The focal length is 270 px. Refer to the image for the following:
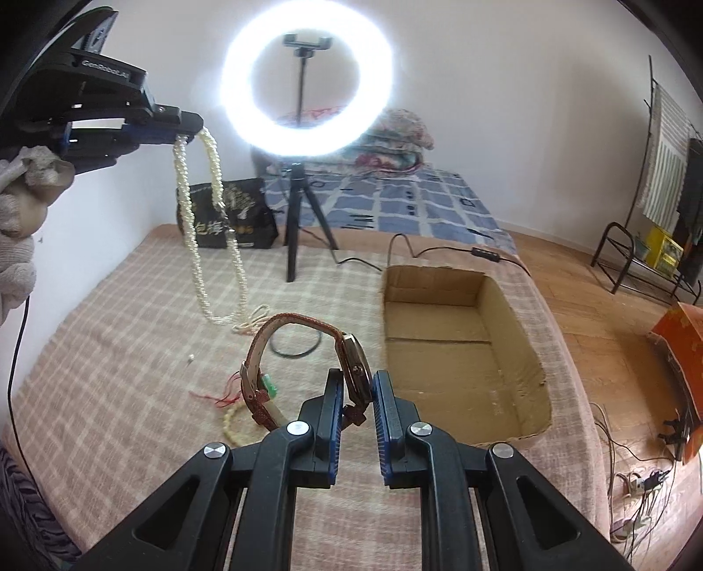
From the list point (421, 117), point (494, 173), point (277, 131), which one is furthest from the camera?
point (494, 173)

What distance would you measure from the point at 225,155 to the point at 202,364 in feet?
3.00

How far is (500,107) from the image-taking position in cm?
107.7

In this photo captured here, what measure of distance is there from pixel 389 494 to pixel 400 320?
0.768 feet

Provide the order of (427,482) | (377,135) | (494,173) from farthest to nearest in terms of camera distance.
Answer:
(494,173)
(377,135)
(427,482)

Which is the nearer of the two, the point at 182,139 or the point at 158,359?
the point at 182,139

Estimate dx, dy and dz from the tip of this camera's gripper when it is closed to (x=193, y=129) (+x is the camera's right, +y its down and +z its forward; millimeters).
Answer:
(-112, -159, 5)

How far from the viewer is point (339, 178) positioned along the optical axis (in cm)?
105.5

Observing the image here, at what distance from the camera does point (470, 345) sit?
346mm

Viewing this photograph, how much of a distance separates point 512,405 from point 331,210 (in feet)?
2.25

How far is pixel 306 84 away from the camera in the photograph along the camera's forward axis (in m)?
1.16

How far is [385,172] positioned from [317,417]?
3.839 ft

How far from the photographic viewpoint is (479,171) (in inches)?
54.32

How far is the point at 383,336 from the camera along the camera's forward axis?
0.36 metres

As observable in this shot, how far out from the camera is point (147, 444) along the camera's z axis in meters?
0.21

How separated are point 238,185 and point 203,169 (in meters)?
0.48

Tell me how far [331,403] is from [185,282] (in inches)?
18.72

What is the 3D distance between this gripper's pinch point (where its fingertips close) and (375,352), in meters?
0.21

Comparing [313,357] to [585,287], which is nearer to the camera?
[313,357]

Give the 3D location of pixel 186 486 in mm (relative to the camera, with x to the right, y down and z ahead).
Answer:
(-42, 46, 47)

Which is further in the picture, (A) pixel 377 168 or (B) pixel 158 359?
(A) pixel 377 168

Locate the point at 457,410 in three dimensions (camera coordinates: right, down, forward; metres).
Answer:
(0.115, 0.117, 0.270)

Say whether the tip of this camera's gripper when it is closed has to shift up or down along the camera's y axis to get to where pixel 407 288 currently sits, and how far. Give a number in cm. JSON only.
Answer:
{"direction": "up", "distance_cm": 6.1}

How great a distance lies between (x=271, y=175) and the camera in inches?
43.74

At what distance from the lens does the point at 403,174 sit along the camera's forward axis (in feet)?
3.50

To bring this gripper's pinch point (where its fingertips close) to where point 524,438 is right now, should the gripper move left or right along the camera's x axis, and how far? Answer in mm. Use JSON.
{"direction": "right", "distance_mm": 148}

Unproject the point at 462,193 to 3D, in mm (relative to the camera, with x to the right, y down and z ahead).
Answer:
(467, -481, 1029)
